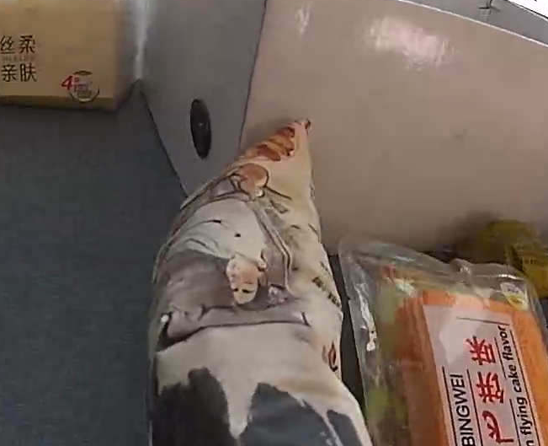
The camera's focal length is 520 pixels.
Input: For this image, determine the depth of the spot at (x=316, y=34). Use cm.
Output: 16.8 cm.
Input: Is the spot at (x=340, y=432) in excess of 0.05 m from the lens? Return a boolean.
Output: True
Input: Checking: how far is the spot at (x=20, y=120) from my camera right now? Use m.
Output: 0.301 m.
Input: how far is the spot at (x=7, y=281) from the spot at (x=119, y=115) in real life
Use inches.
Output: 6.3 in.
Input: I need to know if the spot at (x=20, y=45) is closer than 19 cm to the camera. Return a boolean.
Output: False
